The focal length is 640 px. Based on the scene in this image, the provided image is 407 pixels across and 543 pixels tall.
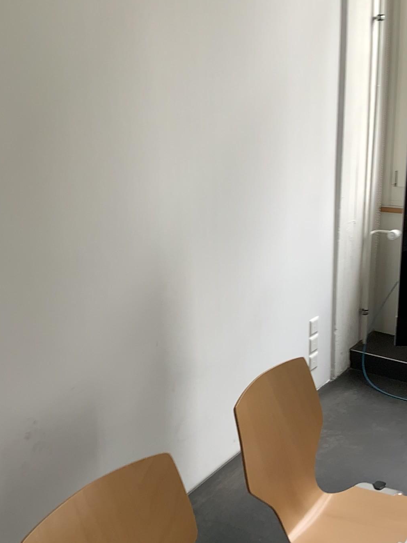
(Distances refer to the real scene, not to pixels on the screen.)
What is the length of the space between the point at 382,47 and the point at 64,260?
236 centimetres

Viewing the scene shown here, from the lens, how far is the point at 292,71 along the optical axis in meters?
2.78

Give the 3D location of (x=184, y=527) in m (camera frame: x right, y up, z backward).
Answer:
(-0.04, -0.60, -1.50)

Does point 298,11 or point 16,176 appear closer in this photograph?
point 16,176

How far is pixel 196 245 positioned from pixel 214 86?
1.97ft

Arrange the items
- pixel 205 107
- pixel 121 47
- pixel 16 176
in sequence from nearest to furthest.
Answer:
pixel 16 176 → pixel 121 47 → pixel 205 107

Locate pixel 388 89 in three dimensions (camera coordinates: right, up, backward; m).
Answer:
(1.03, 1.01, -3.54)

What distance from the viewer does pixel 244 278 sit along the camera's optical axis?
2745 millimetres

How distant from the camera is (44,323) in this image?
1.91 m

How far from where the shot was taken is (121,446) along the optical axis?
2.28 meters

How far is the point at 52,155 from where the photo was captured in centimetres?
184

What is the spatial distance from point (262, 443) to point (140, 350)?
723 mm

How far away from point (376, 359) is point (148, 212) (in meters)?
2.03

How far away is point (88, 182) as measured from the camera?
1968 millimetres

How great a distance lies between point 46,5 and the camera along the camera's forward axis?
1738mm

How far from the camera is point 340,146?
3.25 m

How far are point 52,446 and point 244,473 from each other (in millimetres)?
668

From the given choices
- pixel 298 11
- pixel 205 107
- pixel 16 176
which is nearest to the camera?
pixel 16 176

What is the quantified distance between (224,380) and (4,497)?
3.64 feet

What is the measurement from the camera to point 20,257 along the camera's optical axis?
1.80 m

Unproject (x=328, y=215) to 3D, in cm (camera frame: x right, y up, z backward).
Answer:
(64, 29, -327)

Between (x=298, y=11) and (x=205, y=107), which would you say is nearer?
(x=205, y=107)
